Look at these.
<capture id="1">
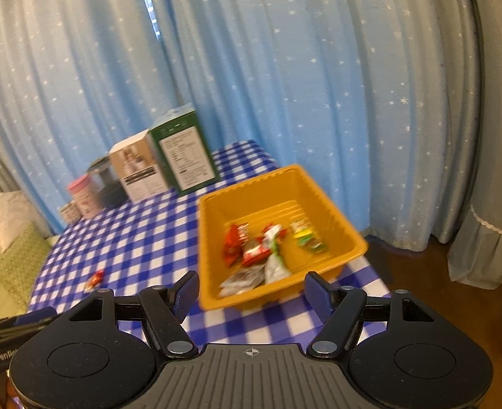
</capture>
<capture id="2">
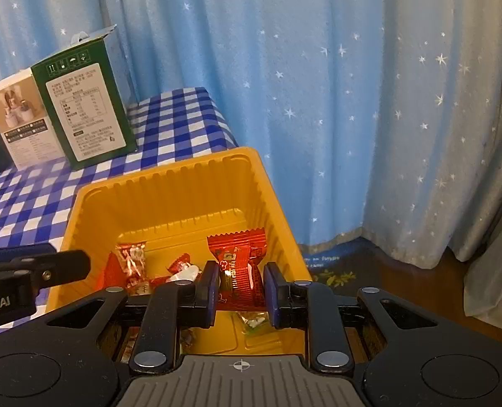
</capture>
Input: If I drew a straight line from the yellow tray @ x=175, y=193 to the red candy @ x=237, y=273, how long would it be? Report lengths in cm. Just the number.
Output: 22.7
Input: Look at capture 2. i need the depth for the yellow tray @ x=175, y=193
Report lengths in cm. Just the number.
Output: 34.6
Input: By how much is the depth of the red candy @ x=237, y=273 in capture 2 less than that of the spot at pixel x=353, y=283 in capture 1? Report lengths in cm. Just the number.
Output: 16.9
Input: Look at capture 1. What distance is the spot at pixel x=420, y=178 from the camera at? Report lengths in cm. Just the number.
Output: 88.0
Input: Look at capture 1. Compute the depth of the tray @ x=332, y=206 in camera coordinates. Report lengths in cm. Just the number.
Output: 35.3
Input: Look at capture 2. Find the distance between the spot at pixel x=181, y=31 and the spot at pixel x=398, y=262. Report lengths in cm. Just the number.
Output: 108.9
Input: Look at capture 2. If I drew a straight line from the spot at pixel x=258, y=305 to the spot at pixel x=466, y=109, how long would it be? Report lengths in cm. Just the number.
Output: 84.6
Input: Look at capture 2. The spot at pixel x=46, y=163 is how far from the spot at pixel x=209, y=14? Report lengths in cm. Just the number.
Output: 48.5
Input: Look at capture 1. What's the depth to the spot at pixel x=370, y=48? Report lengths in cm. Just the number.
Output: 67.0
